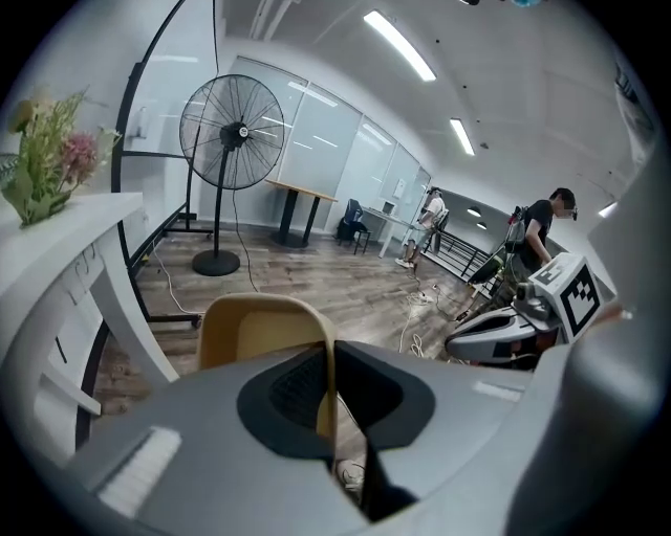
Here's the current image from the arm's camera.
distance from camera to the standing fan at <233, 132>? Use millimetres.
About 742 mm.
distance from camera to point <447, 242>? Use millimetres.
About 4349 mm.
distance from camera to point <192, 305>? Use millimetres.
About 796 mm.
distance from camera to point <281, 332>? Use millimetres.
About 129 mm.
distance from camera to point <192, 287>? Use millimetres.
About 909 mm.
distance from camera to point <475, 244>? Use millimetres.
About 3817 mm.
